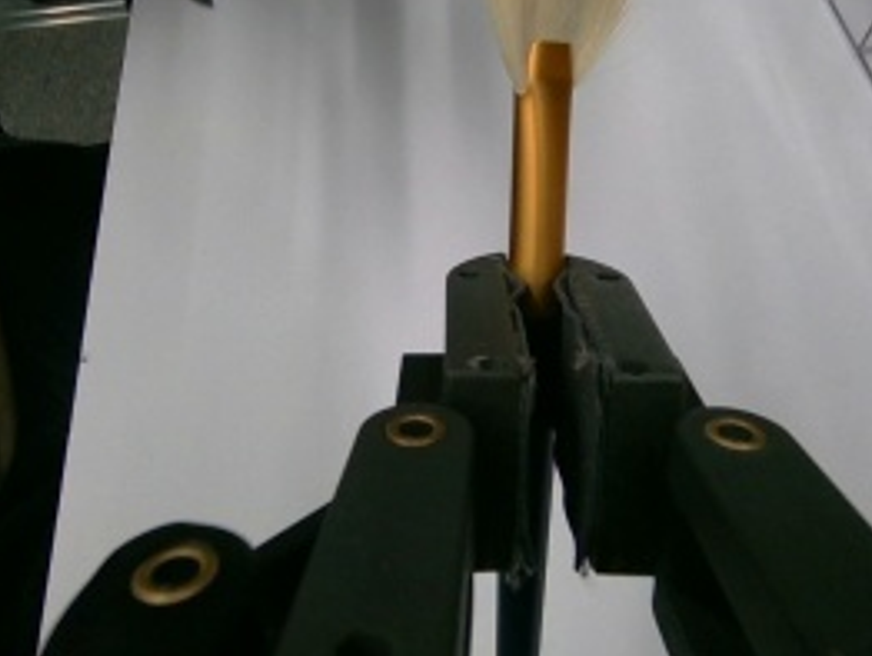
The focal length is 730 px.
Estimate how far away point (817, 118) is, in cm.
28.7
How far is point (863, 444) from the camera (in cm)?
23.0
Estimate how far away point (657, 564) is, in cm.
7.6
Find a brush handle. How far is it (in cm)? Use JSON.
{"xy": [544, 101], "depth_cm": 9.5}
